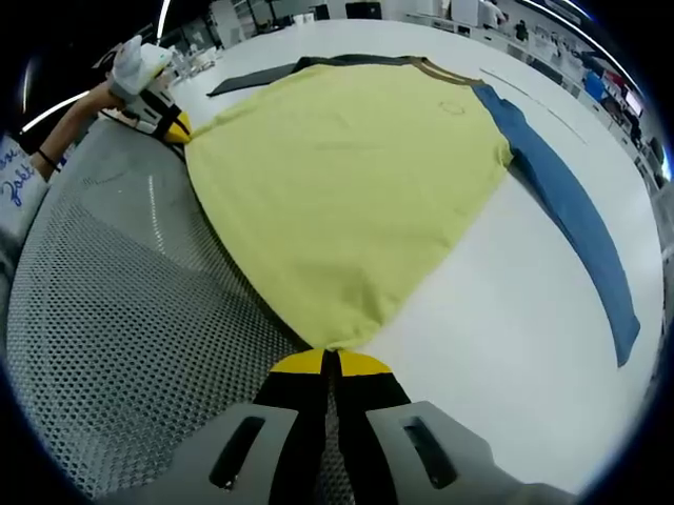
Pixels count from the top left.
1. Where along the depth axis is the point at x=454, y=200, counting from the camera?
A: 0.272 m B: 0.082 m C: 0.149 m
C
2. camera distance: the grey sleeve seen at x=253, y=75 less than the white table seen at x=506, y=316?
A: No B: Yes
A
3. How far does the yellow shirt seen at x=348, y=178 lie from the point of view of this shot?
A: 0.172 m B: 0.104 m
A
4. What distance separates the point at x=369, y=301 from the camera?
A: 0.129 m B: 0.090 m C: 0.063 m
A
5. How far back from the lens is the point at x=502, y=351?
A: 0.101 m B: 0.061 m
A
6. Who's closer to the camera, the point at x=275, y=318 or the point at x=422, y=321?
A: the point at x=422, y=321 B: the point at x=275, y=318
A
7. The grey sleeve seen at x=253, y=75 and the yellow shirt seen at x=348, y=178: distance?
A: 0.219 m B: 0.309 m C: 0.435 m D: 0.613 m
C
